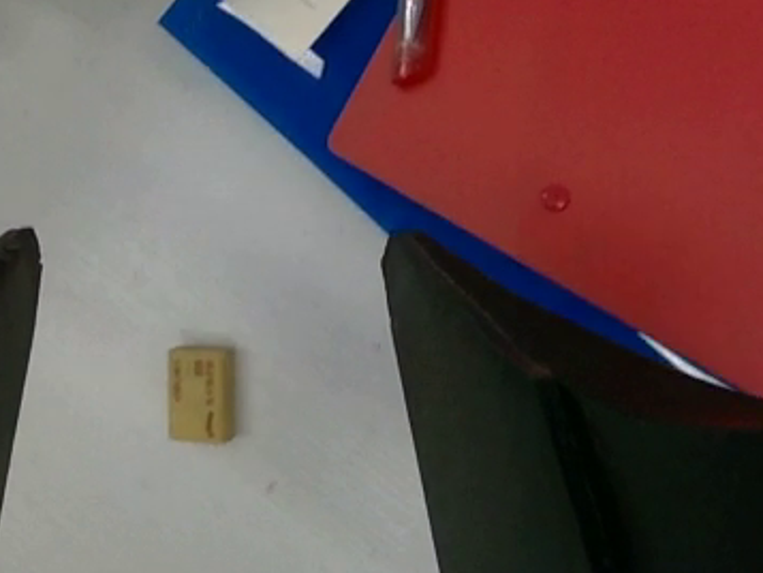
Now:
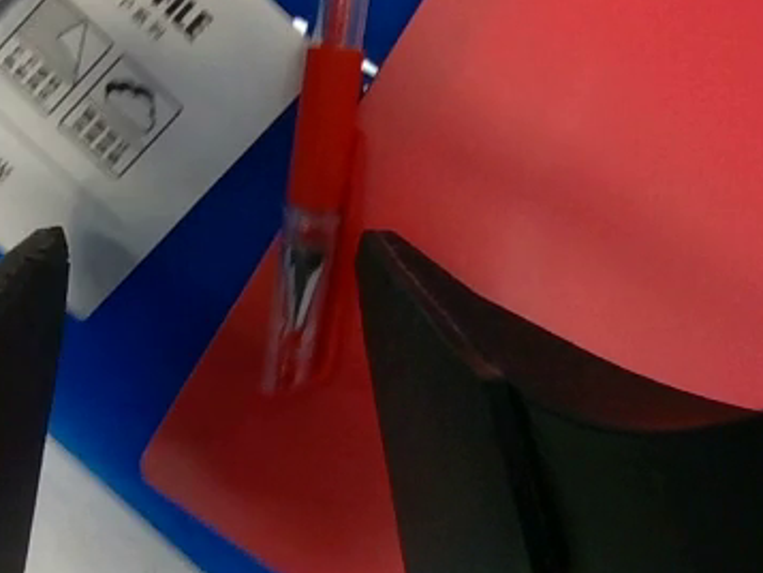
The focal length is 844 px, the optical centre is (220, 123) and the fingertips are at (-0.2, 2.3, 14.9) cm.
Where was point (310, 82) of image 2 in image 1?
out of view
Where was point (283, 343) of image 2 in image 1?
[403, 52]
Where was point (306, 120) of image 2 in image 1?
out of view
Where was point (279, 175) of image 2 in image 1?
out of view
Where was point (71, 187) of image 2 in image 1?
out of view
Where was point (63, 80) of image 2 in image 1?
out of view
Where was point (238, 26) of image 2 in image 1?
out of view
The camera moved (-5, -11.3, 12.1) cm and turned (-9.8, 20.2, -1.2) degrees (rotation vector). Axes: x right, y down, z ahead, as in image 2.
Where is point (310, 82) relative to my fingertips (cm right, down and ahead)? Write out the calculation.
Match in image 1: out of view, so can't triangulate
Estimated depth ≈ 15.4 cm
Right of the camera = (x - centre x) * depth / focal length = (310 - 220) * 15.4 / 844 = 1.6 cm
Down from the camera = (y - centre y) * depth / focal length = (82 - 123) * 15.4 / 844 = -0.7 cm
From the fingertips = (right, down, depth) - fingertips = (1.6, -0.7, 15.4) - (-0.2, 2.3, 14.9) = (1.8, -3.0, 0.5) cm
Would closing now pinch that exact spot? no
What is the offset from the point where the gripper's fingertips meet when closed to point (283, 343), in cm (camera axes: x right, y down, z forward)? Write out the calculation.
Match in image 1: (403, 52)
Lens distortion: small
With the camera's turn undone = (403, 52) rotated by (9.8, -20.2, 1.2) degrees = (105, -96)
Shift in y = -96 - 343 = -439 px
Pixels from centre = -96 - 123 = -219 px
Depth = (focal length * move down - pixels from centre * move ahead) / shift = (844 * (-11.3) - (-219) * 12.1) / (-439) = (-9537.2 - (-2649.9)) / (-439) = -6887.3 / (-439) = 15.7 cm
Right of the camera = (x - centre x) * depth / focal length = (283 - 220) * 15.7 / 844 = 1.2 cm
Down from the camera = (y - centre y) * depth / focal length = (343 - 123) * 15.7 / 844 = 4.1 cm
From the fingertips = (right, down, depth) - fingertips = (1.2, 4.1, 15.7) - (-0.2, 2.3, 14.9) = (1.4, 1.8, 0.8) cm
Would closing now pinch that exact spot? no
